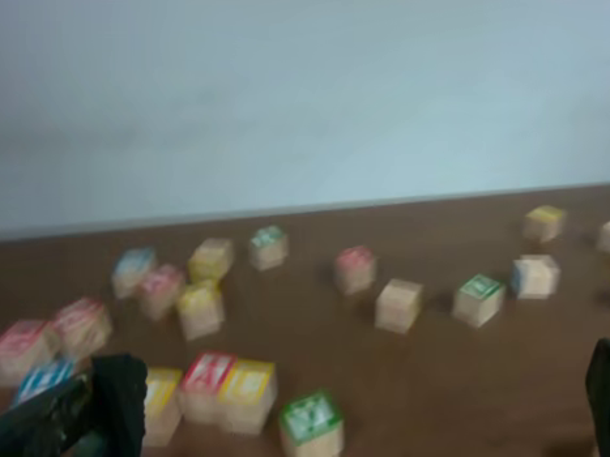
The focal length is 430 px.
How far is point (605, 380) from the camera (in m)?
0.086
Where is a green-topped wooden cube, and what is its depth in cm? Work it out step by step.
Position in the image: (269, 242)
Edge pixels: (265, 227), (272, 267)
Apparent size = sqrt((272 - 265)^2 + (267 - 227)^2) = 41 px
Physical size: about 4.9 cm
Depth = focal length * physical size / apparent size = 430 * 4.9 / 41 = 51.4 cm
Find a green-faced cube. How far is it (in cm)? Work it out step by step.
Position in the image: (310, 417)
Edge pixels: (281, 423), (342, 423)
Apparent size = 342 - 281 = 61 px
Physical size: about 4.0 cm
Depth = focal length * physical size / apparent size = 430 * 4.0 / 61 = 28.2 cm
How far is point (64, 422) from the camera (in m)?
0.070
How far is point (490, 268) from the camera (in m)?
0.492
